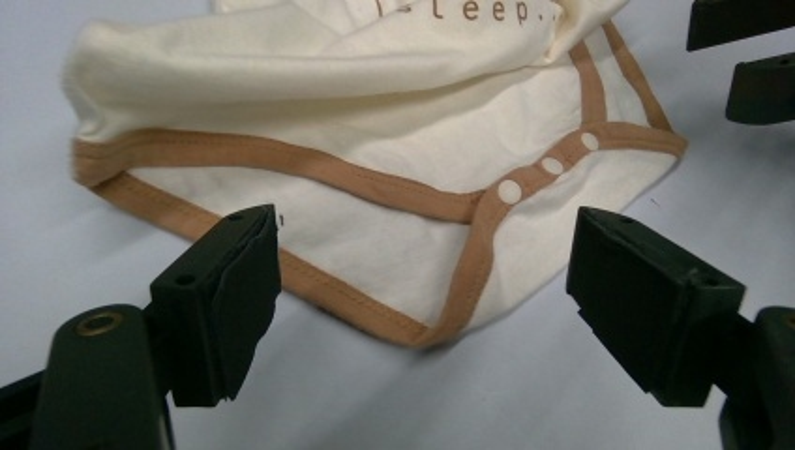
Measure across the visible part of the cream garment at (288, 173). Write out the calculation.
True span ≈ 23.1 cm
Opposite edges: (75, 173), (662, 173)
Span in pixels = 662 − 75 = 587 px
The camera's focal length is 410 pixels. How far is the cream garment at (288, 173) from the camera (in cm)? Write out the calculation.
Distance from the camera = focal length × true span / span in pixels = 410 × 23.1 / 587 = 16.1 cm
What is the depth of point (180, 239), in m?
0.120
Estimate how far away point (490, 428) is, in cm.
11.2
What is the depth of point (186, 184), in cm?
13.1
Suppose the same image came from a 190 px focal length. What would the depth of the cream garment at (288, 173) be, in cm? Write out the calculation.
Distance from the camera = focal length × true span / span in pixels = 190 × 23.1 / 587 = 7.5 cm
